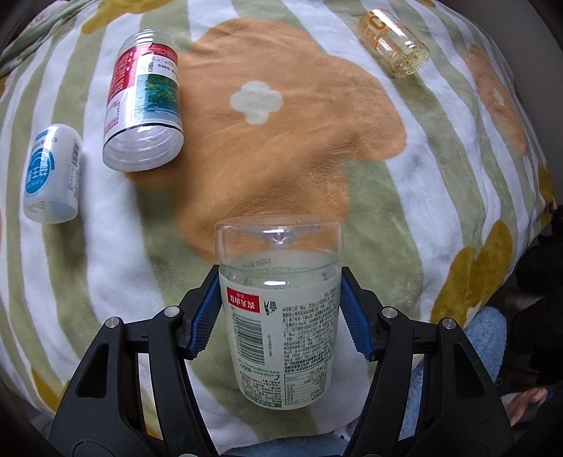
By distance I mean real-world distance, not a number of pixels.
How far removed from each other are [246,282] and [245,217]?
0.219ft

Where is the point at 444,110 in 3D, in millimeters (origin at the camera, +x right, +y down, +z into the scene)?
(209, -137, 195)

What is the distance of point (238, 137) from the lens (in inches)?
6.45

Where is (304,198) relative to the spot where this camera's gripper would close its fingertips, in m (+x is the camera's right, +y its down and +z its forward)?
(0.017, -0.048, 0.029)

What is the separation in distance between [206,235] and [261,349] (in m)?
0.09

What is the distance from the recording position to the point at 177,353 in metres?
0.06

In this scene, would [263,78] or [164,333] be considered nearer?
[164,333]

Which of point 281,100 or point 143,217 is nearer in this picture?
point 143,217

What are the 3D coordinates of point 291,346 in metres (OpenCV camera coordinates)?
(0.004, 0.060, 0.087)

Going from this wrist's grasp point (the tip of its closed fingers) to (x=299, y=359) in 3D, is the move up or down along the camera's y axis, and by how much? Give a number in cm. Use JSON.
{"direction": "down", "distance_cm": 3.4}

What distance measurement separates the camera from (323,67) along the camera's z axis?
0.18 m

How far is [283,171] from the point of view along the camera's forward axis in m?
0.16

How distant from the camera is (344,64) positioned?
18.3 centimetres

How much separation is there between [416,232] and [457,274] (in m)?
0.08

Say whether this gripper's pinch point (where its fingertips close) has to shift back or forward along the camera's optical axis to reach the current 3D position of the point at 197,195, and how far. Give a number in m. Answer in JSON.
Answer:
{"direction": "forward", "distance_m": 0.022}

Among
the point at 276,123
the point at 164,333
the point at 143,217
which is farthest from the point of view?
the point at 276,123

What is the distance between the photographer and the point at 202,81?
0.17 meters

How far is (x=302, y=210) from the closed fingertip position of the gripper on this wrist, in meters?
0.05

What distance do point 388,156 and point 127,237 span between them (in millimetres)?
228

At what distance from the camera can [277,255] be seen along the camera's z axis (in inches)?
3.83

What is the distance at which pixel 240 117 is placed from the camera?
0.547 ft

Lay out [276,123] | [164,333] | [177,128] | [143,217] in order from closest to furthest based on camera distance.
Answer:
[164,333] < [177,128] < [143,217] < [276,123]

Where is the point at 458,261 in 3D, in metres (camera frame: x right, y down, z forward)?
(0.181, 0.046, 0.163)

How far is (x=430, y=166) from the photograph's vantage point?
0.17 metres

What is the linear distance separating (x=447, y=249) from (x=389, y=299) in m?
0.08

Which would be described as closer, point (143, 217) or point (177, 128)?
point (177, 128)

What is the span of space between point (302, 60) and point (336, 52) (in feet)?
0.15
